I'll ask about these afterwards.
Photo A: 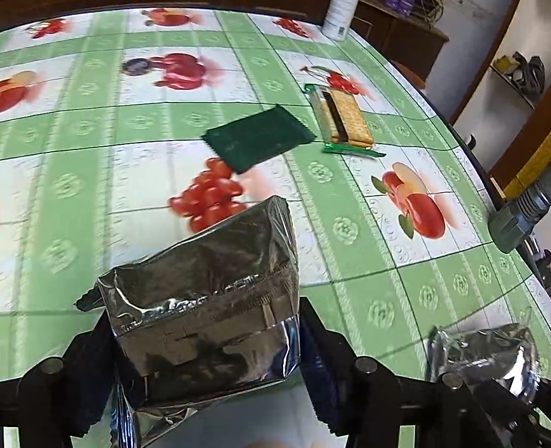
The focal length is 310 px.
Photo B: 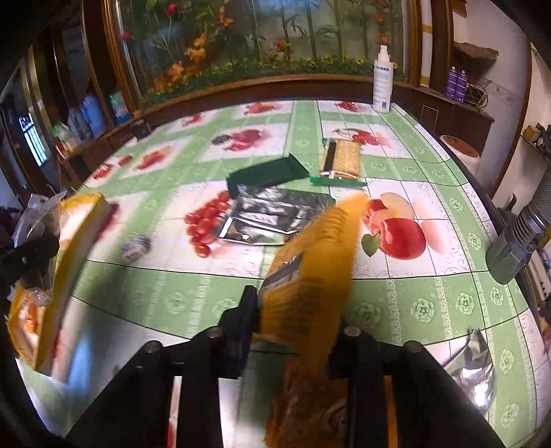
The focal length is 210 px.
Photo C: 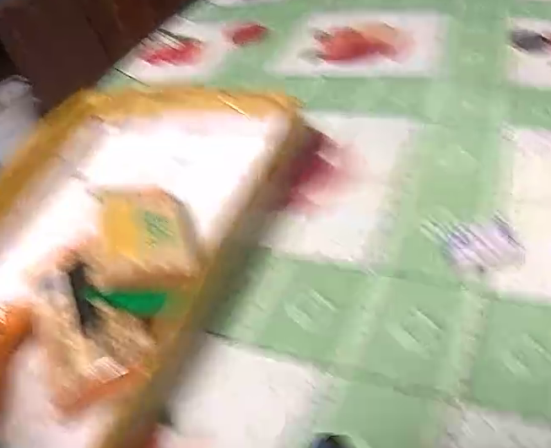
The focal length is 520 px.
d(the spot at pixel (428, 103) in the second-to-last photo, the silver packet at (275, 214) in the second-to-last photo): 131.8 centimeters
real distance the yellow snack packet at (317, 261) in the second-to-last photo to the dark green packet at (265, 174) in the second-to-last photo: 18.7 centimeters
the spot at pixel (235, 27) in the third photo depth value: 54.4 centimeters
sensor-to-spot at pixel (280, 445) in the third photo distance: 19.9 centimeters
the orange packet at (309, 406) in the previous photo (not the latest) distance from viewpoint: 8.9 centimeters
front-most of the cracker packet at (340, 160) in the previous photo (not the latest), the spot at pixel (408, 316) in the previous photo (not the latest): the spot at pixel (408, 316) in the previous photo (not the latest)
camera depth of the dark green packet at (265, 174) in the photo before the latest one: 25.0 centimeters
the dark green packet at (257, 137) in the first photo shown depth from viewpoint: 25.7 centimeters
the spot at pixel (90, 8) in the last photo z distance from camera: 140.7 centimeters
